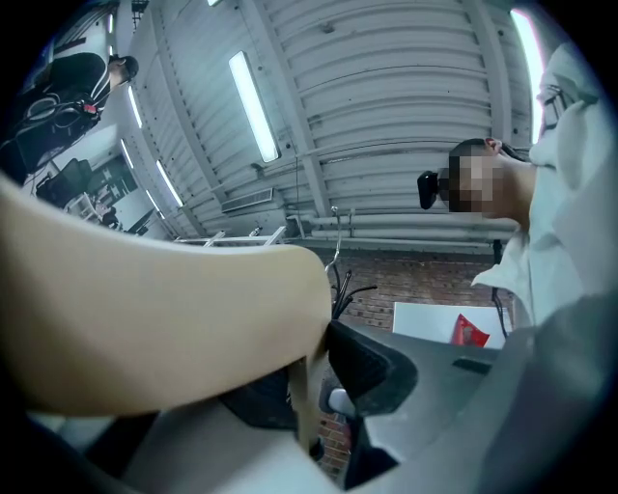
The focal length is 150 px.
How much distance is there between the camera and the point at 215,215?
10.158 ft

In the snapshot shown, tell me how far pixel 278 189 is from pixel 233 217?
3.256 feet

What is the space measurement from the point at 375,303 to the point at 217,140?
3.077 meters

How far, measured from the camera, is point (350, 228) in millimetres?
1603

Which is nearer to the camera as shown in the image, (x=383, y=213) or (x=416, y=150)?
(x=416, y=150)

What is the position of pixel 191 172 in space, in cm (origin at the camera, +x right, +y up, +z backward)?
(-256.4, 165.4, -240.1)

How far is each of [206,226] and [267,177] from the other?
9.658 ft

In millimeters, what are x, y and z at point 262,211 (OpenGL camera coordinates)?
(-706, 538, -2014)

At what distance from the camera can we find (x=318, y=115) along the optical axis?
48.31 inches

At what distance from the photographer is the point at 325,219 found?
1.599 m

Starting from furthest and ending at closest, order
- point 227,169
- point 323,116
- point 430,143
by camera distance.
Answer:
point 227,169, point 323,116, point 430,143

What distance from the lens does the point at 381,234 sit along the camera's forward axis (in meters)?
1.420

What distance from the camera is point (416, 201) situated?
1.414 meters

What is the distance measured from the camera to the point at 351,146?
1325mm

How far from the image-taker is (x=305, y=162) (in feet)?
4.723

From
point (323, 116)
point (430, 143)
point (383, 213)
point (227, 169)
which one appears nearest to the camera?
point (430, 143)

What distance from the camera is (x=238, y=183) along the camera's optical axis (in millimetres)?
2257

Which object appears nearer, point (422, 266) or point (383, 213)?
point (422, 266)

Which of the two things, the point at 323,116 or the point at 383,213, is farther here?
the point at 383,213

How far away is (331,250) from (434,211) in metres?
1.339

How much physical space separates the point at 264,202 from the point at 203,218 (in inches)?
110.38

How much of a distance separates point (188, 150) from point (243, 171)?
152.8 centimetres

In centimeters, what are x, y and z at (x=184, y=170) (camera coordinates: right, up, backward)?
(-282.8, 177.0, -242.7)
